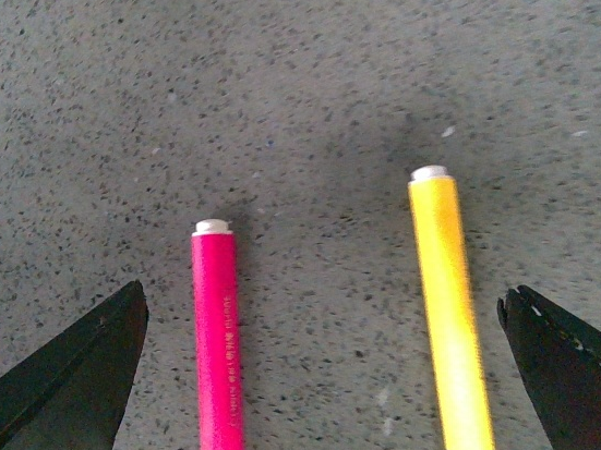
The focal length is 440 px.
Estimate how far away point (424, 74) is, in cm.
16.9
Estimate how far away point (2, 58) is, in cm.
19.7
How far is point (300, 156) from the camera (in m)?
0.171
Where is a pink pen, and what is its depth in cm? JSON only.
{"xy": [213, 238], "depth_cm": 15.8}
